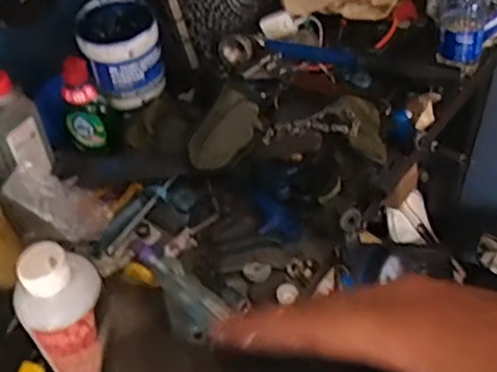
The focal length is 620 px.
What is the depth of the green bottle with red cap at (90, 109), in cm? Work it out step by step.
Opposite edges: (62, 61), (112, 148)
Actual size ≈ 12.9 cm
Size in the image = √((112 - 62)² + (148 - 61)²) = 100 px
Depth = focal length · actual size / size in the image = 620 · 12.9 / 100 = 80.0 cm
